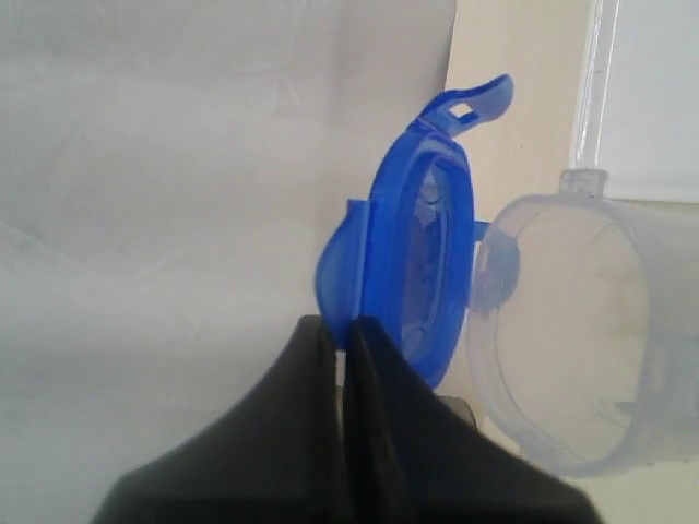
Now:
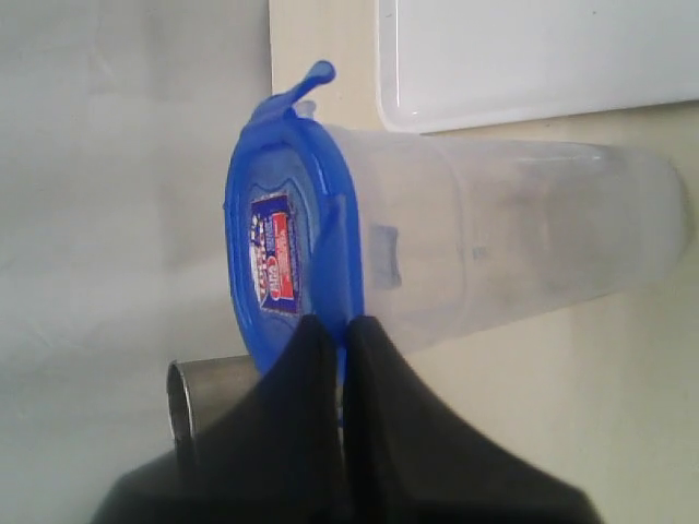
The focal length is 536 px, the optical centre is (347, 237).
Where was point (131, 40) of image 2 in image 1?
[320, 69]
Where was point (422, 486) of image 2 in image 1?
on the gripper
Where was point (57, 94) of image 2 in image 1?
[248, 112]
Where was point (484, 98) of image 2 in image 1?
out of view
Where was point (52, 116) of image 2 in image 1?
[241, 131]
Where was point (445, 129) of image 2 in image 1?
[654, 198]
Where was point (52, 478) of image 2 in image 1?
hidden
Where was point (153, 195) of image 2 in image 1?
[313, 215]
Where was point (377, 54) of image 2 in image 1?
[577, 107]
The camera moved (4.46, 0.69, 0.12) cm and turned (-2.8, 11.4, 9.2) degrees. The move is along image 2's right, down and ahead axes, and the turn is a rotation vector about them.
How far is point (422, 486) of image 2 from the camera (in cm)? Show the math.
Same point in image 1: it moves with the camera, so can't triangulate
Estimated depth: about 5.7 cm
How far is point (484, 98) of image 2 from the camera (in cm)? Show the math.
Same point in image 1: out of view, so can't triangulate
Estimated depth: about 31.2 cm
